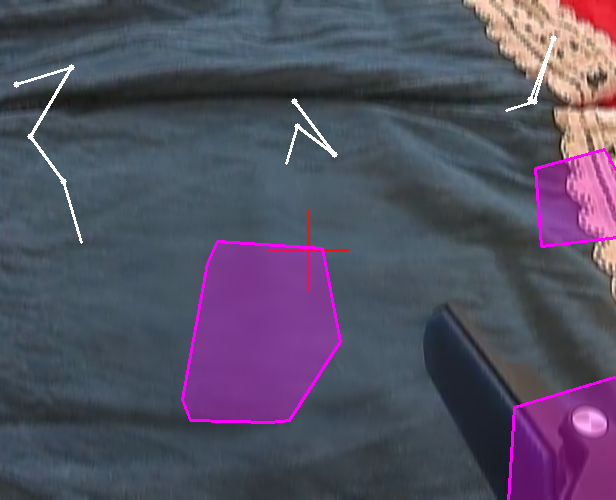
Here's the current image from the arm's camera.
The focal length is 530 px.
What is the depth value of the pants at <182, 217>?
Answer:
about 19.7 centimetres
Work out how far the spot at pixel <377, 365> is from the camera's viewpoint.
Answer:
about 16.9 centimetres
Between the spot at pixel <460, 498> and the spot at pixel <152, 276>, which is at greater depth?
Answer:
the spot at pixel <152, 276>
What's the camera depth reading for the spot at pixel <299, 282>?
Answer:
about 18.4 centimetres
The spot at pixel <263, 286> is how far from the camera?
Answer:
about 18.1 centimetres
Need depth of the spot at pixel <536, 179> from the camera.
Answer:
about 22.0 centimetres
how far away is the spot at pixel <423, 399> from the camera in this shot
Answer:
about 16.4 centimetres
